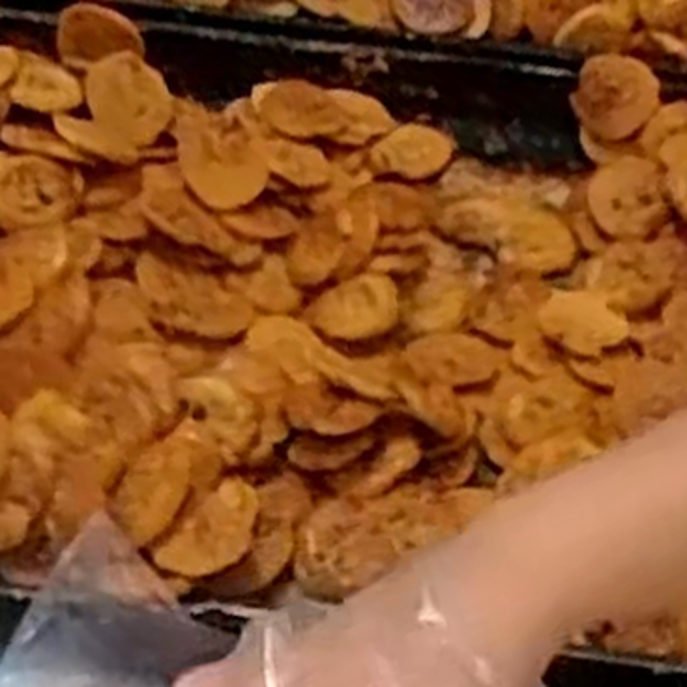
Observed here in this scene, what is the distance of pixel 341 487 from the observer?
0.73 meters

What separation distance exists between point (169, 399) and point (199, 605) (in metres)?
0.11

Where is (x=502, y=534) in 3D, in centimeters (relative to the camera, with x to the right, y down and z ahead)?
(5.1, 6.1, 47.3)

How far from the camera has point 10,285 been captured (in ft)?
2.50

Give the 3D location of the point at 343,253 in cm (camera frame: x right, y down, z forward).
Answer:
(0.0, -4.9, 81.4)

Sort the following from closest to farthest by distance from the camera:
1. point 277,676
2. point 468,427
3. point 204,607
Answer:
point 277,676 < point 204,607 < point 468,427

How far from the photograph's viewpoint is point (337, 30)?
928 mm

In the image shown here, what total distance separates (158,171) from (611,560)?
0.48m

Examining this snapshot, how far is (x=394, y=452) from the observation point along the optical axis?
74.4 cm

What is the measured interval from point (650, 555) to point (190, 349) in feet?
1.19

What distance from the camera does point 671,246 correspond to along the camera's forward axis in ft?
2.76

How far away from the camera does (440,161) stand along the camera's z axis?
91.2 centimetres

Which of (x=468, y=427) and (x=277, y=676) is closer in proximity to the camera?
(x=277, y=676)

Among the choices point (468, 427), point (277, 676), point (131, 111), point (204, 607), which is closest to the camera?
point (277, 676)

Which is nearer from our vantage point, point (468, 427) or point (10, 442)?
point (10, 442)

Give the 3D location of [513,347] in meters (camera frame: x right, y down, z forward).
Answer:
(0.093, 0.002, 0.809)

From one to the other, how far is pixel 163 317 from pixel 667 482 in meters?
0.38

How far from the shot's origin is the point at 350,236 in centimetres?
82.1

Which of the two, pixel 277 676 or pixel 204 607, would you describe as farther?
pixel 204 607

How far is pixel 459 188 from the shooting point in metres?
0.90

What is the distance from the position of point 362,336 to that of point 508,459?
0.366ft

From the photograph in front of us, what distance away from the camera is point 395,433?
0.75 metres

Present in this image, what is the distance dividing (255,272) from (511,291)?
0.478 feet
